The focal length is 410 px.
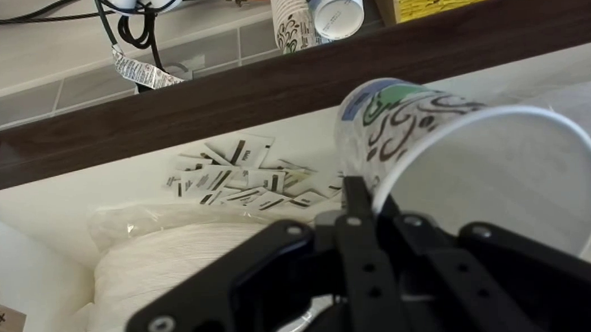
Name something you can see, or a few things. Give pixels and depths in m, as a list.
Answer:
- lip (427, 45): 0.254 m
- cup (473, 164): 0.207 m
- shelf (107, 181): 0.277 m

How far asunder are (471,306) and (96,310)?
307mm

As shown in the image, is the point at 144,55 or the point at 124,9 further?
the point at 144,55

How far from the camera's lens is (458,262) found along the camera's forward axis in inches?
3.97

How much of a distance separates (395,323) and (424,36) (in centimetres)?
22.1

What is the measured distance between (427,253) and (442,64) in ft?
0.558

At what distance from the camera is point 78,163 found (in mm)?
268

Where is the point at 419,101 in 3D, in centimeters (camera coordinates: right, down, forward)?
(5.0, -2.6, 16.8)

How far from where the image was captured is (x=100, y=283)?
13.01 inches

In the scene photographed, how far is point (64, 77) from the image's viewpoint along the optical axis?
857 mm

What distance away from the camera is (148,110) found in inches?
10.97

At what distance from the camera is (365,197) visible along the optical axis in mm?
150

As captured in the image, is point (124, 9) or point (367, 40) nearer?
point (367, 40)

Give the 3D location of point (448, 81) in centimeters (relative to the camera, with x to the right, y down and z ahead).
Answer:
(8.8, -4.9, 24.1)

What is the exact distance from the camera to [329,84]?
0.255 meters

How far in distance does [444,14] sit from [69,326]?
35.6 centimetres

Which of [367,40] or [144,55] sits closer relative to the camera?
[367,40]

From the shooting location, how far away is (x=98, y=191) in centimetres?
28.6
